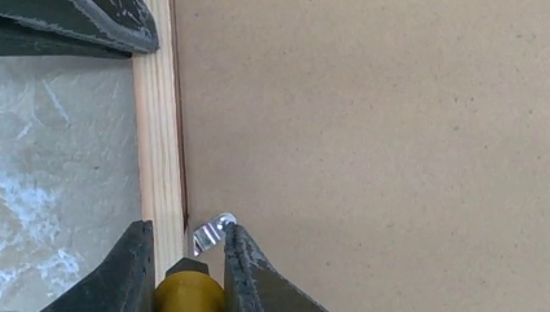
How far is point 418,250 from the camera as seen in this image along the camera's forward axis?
20.9cm

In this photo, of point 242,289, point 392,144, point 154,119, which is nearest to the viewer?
point 242,289

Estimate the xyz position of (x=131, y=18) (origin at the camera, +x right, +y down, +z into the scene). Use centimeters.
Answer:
(-4.5, -4.3, 16.9)

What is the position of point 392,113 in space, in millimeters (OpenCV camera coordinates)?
(42, -16, 210)

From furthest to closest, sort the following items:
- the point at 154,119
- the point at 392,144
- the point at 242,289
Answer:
the point at 392,144 > the point at 154,119 > the point at 242,289

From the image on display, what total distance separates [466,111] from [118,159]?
128mm

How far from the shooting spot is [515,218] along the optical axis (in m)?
0.21

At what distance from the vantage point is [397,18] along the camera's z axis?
8.30 inches

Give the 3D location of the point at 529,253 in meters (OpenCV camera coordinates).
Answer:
(0.090, 0.035, 0.214)

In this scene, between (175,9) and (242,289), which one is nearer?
(242,289)

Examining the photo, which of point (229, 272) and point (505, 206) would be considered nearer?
point (229, 272)

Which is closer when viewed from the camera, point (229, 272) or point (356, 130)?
point (229, 272)

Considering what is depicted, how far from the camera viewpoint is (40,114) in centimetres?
20.1

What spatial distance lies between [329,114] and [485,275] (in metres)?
0.08

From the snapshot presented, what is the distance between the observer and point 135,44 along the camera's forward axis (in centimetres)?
17.5

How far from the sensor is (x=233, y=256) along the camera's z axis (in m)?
0.12

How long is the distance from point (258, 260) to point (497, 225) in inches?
5.07

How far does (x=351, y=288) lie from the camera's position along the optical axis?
20.6 cm

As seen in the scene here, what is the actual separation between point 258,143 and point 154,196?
0.04 meters

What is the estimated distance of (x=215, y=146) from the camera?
7.93 inches

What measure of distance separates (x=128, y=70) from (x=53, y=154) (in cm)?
4.2

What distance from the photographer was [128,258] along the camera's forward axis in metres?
0.11
